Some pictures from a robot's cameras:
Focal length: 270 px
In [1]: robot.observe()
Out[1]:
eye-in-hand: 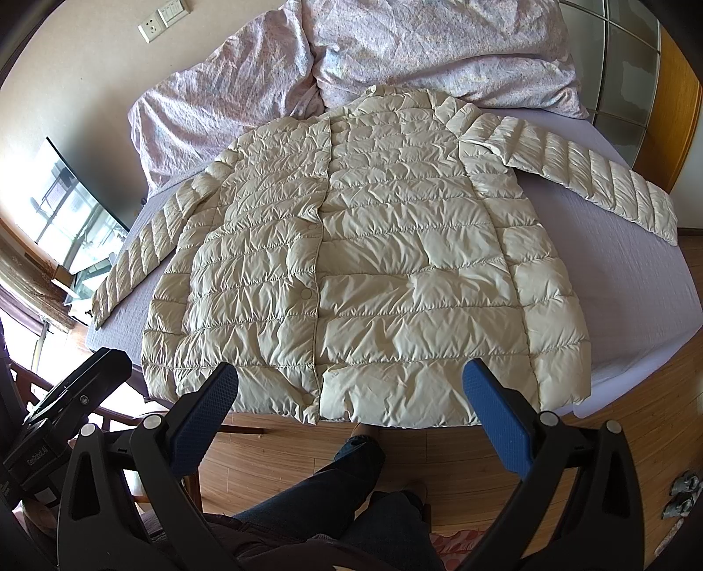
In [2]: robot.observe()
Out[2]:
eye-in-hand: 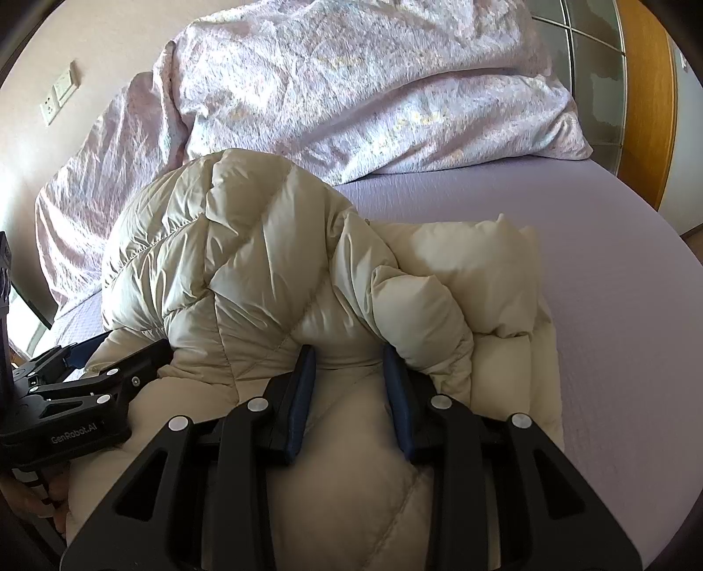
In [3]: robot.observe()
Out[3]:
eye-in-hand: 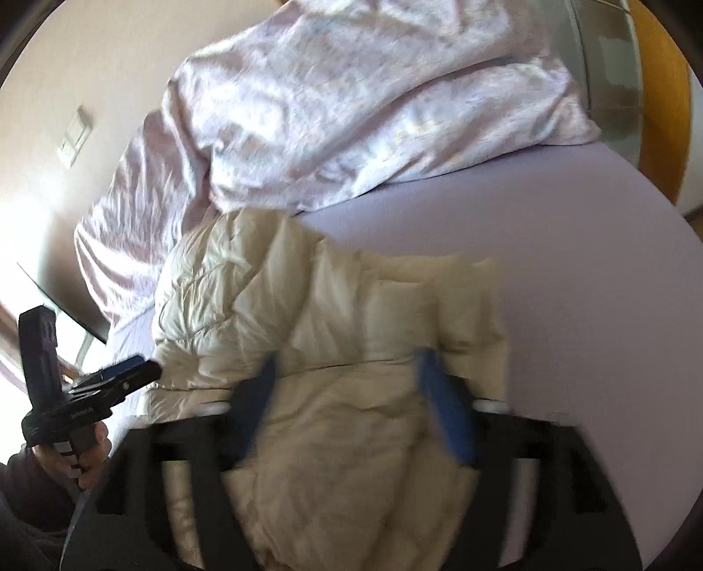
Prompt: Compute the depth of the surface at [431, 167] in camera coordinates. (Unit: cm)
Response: About 29.6 cm from the camera.

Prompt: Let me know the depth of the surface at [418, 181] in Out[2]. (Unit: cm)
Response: I'd say 27.3 cm.

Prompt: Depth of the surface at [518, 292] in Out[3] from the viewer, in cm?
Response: I'd estimate 14.9 cm.

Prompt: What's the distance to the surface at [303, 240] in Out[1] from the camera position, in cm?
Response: Somewhere near 29.4 cm.

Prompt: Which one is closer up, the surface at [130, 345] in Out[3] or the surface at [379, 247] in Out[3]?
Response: The surface at [379, 247] in Out[3] is nearer.

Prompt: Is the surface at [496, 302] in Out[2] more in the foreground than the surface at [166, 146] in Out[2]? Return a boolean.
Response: true

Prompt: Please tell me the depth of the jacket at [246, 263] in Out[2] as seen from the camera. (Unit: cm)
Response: About 9.2 cm.

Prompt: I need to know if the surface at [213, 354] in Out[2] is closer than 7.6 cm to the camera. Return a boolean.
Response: false

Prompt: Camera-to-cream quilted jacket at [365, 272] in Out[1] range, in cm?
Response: Maybe 27.1 cm.

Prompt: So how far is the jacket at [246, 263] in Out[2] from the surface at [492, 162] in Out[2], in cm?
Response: That's roughly 31.9 cm.

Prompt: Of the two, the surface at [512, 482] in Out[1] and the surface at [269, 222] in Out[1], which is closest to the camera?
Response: The surface at [269, 222] in Out[1] is the nearer one.

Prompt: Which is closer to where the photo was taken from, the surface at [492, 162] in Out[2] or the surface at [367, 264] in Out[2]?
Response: The surface at [367, 264] in Out[2], by the look of it.

